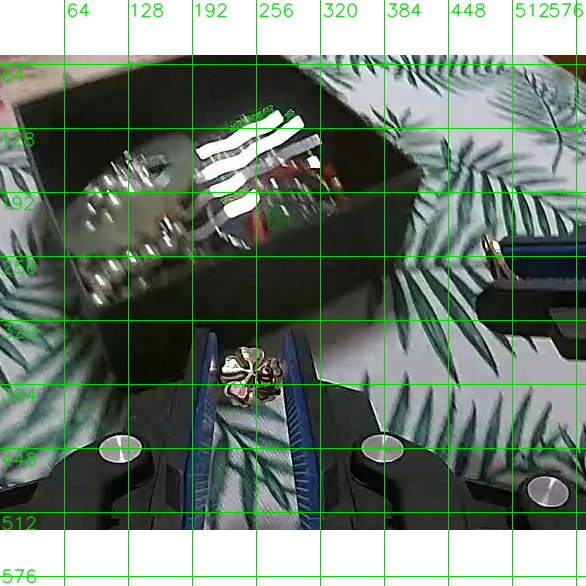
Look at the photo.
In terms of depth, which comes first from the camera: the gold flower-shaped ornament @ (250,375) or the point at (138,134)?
gold flower-shaped ornament @ (250,375)

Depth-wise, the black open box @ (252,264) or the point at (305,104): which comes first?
black open box @ (252,264)

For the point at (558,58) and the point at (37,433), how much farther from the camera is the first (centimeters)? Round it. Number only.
95

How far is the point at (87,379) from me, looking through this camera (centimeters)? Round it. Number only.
19

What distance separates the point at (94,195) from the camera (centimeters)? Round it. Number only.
22

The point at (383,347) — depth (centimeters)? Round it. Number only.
21

